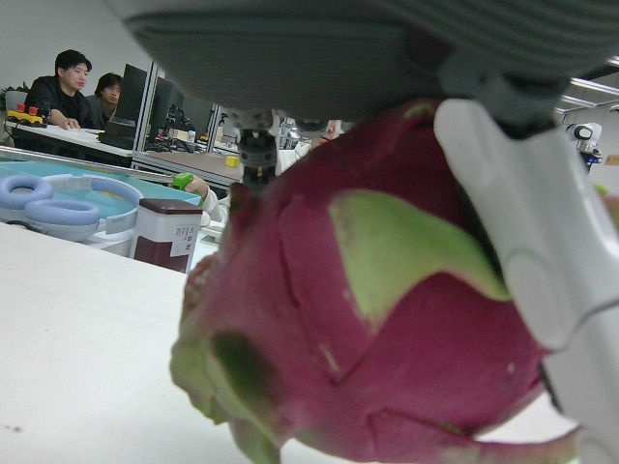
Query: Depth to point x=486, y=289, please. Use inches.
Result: Approx. 3.3 in.
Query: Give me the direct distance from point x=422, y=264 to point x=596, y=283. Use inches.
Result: Approx. 1.1 in.
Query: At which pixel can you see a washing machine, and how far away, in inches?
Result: No washing machine visible.
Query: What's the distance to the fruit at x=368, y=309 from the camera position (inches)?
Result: Approx. 3.3 in.
